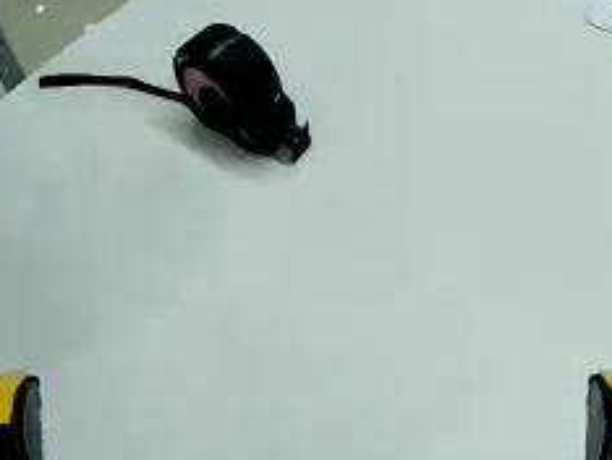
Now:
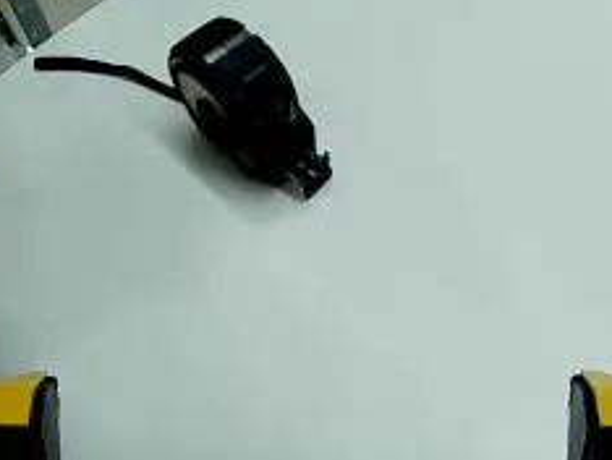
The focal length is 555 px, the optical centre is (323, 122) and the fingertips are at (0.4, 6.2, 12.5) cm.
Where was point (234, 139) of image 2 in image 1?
[233, 121]
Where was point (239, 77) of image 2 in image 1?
[236, 66]
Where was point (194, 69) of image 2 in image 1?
[199, 64]
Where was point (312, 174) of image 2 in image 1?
[296, 141]
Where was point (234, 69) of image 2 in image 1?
[232, 60]
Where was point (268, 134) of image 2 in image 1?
[261, 112]
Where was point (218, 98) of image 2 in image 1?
[221, 85]
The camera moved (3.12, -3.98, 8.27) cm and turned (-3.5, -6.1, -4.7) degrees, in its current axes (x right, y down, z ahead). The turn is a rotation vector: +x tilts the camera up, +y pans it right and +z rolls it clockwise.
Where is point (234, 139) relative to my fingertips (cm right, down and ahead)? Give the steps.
Same point in image 1: (233, 121)
Lens distortion: small
Corrected for the turn = (233, 121) rotated by (3.5, 6.1, 4.7) degrees = (294, 82)
Parallax in x = 294 - 234 = 60 px
Pixels from centre = 294 - 323 = -29 px
Depth = (focal length × move right - pixels from centre × move ahead) / parallax = (555 × 3.12 - (-29) × 8.27) / 60 = (1731.6 - (-239.83)) / 60 = 1971.43 / 60 = 32.9 cm
Right of the camera = (x - centre x) × depth / focal length = (234 - 323) × 32.9 / 555 = -5.3 cm
Down from the camera = (y - centre y) × depth / focal length = (139 - 122) × 32.9 / 555 = 1.0 cm
Offset = (right, down, depth) - fingertips = (-5.3, 1.0, 32.9) - (0.4, 6.2, 12.5) = (-5.7, -5.2, 20.4) cm
Between the fingers? no
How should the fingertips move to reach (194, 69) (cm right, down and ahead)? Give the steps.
Same point in image 1: (199, 64)
Lens distortion: small
Corrected for the turn = (199, 64) rotated by (3.5, 6.1, 4.7) degrees = (265, 23)
Parallax in x = 265 - 194 = 71 px
Pixels from centre = 265 - 323 = -58 px
Depth = (focal length × move right - pixels from centre × move ahead) / parallax = (555 × 3.12 - (-58) × 8.27) / 71 = (1731.6 - (-479.66)) / 71 = 2211.26 / 71 = 31.1 cm
Right of the camera = (x - centre x) × depth / focal length = (194 - 323) × 31.1 / 555 = -7.2 cm
Down from the camera = (y - centre y) × depth / focal length = (69 - 122) × 31.1 / 555 = -3.0 cm
Offset = (right, down, depth) - fingertips = (-7.2, -3.0, 31.1) - (0.4, 6.2, 12.5) = (-7.6, -9.2, 18.6) cm
Between the fingers? no
